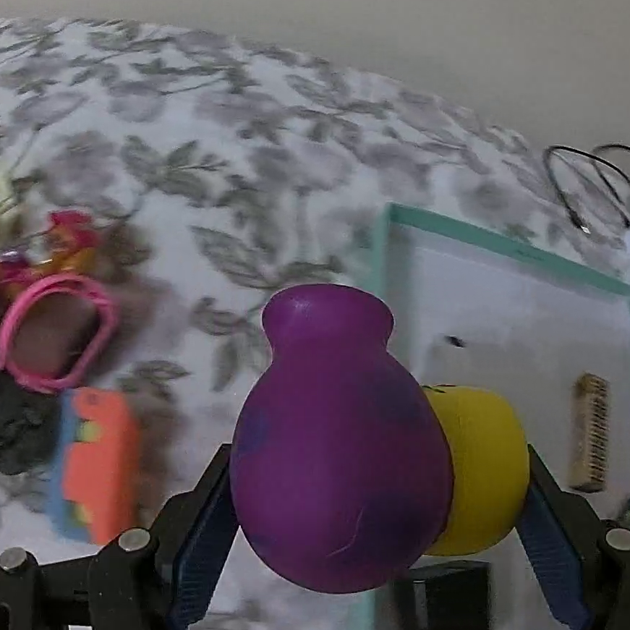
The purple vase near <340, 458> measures 44 millimetres across.
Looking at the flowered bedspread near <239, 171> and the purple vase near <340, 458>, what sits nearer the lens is the purple vase.
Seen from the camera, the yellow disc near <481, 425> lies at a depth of 101 millimetres.
